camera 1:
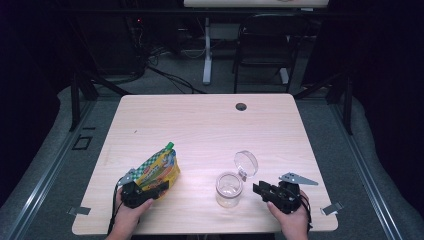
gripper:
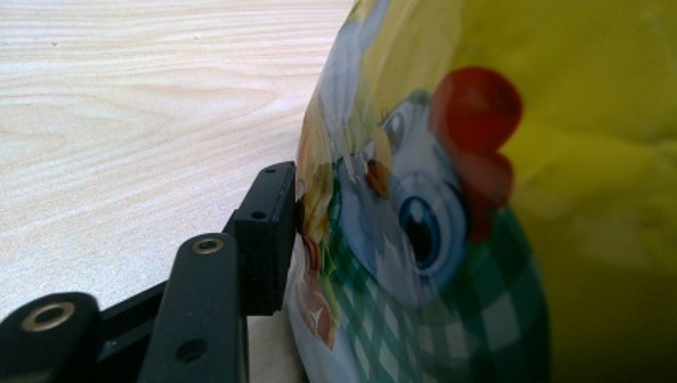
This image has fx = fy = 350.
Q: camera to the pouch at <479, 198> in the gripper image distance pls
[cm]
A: 4.3
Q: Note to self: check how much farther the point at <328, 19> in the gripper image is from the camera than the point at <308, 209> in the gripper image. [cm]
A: 17.2
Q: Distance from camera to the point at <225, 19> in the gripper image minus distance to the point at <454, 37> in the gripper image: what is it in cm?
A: 17.1
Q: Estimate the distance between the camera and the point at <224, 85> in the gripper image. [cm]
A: 17.6
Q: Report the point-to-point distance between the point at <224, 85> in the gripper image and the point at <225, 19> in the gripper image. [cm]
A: 6.6
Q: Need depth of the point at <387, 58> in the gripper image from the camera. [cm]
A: 5.6
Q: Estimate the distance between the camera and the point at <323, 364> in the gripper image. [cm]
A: 8.4
